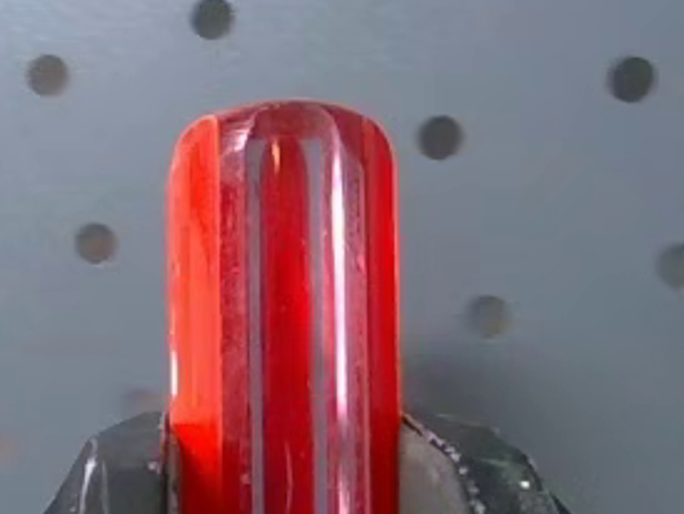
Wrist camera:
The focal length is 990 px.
1. how far is the point at (448, 395) from the point at (680, 143) in real life
I need it in inches. Roughly is fine.
2 inches
2. Range to the point at (51, 402), in inches? Roughly is fine.
6 inches
3. Say how far the point at (652, 3) is from the point at (51, 402). I need it in inches. Roughly is fine.
4 inches
4. Depth estimate for the point at (652, 3), please. I need it in inches. Roughly is fine.
5 inches
5. Give me the range from the camera to the point at (567, 365). I need it in inches. Roughly is fine.
6 inches
6. The point at (63, 48) — depth, in inches? Roughly is fine.
6 inches
